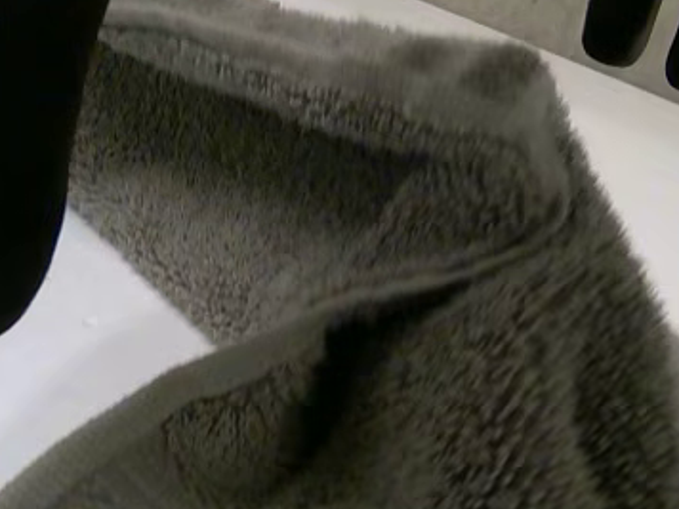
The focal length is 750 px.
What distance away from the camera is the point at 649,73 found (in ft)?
2.133

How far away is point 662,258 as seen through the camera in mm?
350

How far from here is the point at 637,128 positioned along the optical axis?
1.768 ft

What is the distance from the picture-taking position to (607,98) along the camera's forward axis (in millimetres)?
594

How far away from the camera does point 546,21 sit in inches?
27.17

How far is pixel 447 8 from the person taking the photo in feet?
2.436
